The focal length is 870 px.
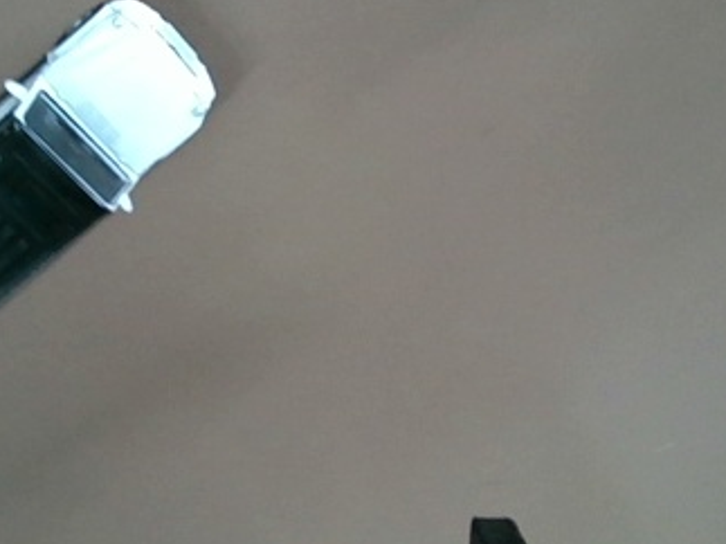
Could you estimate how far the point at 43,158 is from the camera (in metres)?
0.264

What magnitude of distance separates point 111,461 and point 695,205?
0.275 meters

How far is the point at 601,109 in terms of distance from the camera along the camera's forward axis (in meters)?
0.358

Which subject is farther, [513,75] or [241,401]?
[241,401]

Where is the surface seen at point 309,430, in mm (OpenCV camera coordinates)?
(-25, 69, 390)

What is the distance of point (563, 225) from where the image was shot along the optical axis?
377 millimetres

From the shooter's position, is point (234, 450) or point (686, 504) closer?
point (234, 450)

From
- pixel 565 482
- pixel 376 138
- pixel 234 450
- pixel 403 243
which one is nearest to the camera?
pixel 376 138

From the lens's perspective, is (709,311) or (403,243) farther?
(709,311)

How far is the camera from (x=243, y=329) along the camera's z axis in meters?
0.360

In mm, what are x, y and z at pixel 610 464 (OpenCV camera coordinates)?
(118, 92, 441)

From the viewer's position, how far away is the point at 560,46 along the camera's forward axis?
342 millimetres

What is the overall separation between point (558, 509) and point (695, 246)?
5.72 inches

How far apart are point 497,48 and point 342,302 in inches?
4.69

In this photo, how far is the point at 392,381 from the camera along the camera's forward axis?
1.276ft

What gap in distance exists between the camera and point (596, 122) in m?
0.360

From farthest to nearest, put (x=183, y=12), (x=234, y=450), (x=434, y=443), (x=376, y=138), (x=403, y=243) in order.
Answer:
(x=434, y=443)
(x=234, y=450)
(x=403, y=243)
(x=376, y=138)
(x=183, y=12)

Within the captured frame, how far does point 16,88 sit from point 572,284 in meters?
0.244

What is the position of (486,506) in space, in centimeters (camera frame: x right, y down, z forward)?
(5.8, 11.2, 43.4)

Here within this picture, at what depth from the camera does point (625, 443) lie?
17.28 inches

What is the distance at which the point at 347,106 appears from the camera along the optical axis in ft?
1.083

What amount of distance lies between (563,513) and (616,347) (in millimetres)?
93
